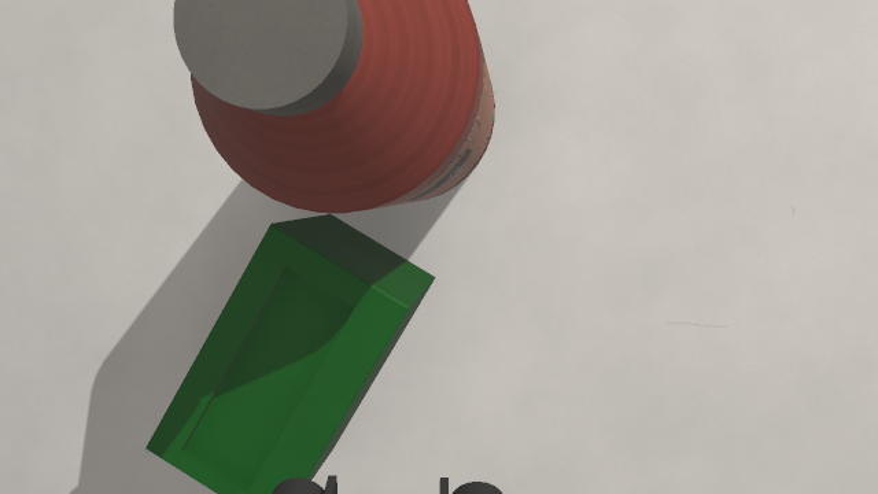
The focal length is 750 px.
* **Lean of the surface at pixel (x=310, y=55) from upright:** 90 deg
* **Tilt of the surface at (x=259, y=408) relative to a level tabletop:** 0 deg
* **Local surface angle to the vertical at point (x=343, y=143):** 33 deg
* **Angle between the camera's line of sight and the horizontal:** 82 deg
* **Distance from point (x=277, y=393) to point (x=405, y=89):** 5 inches
